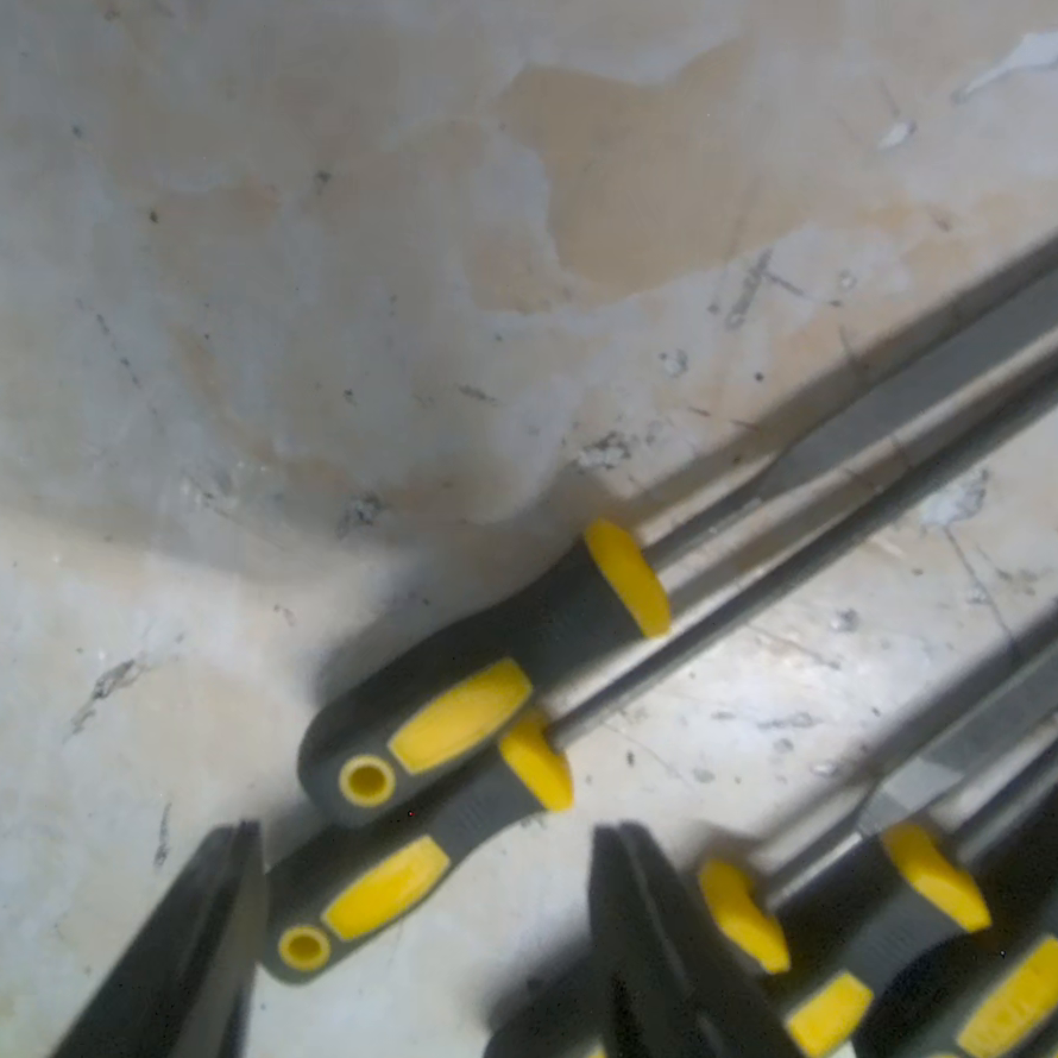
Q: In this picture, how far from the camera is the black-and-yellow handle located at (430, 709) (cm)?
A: It's about 11.7 cm away.
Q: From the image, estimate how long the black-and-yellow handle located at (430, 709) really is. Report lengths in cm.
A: Around 6.1 cm, longest side.
